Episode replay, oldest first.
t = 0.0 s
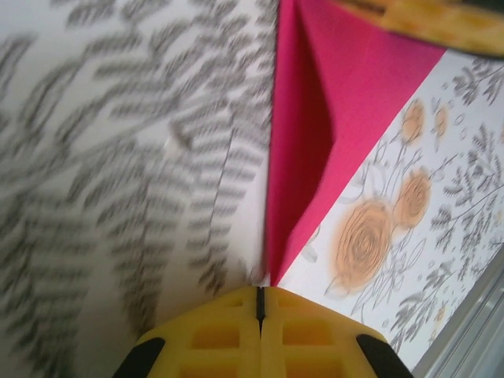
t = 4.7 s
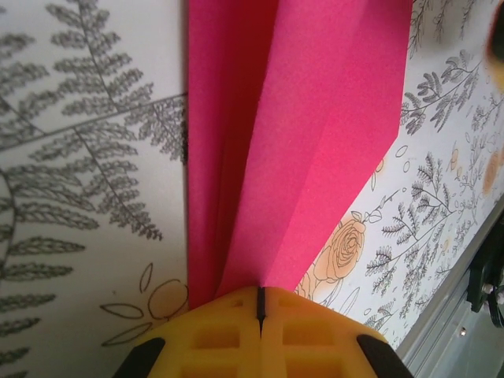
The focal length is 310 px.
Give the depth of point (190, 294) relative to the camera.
The camera is separated from point (190, 294) by 0.08 m.
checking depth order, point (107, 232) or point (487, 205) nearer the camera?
Comparing point (107, 232) and point (487, 205), the smaller distance from the camera belongs to point (107, 232).
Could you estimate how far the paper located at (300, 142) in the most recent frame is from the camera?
The paper located at (300, 142) in the most recent frame appears at a camera distance of 0.09 m.
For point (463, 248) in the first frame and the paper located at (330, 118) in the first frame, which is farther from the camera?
In terms of distance to the camera, between point (463, 248) in the first frame and the paper located at (330, 118) in the first frame the larger belongs to point (463, 248) in the first frame.
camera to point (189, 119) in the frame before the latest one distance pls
The distance between the camera and point (189, 119) in the frame before the latest one comes out to 0.07 m.
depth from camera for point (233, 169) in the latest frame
Point (233, 169) in the latest frame sits 0.08 m from the camera.
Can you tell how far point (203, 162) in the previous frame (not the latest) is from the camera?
Point (203, 162) in the previous frame (not the latest) has a depth from the camera of 0.08 m.
